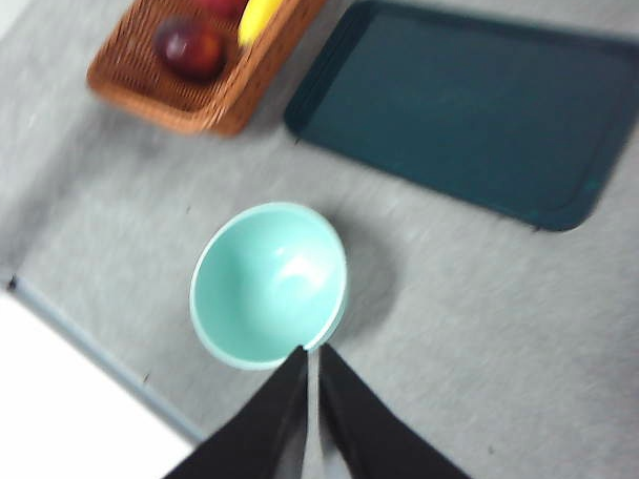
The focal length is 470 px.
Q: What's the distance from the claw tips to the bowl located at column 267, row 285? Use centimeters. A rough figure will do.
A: 27 cm.
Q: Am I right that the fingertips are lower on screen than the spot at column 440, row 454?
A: No.
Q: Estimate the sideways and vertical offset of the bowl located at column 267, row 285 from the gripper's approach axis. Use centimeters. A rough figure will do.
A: 4 cm left, then 10 cm down.
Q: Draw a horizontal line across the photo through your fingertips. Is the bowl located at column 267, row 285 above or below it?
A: Above.
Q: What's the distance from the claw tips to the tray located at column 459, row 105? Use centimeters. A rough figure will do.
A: 32 cm.
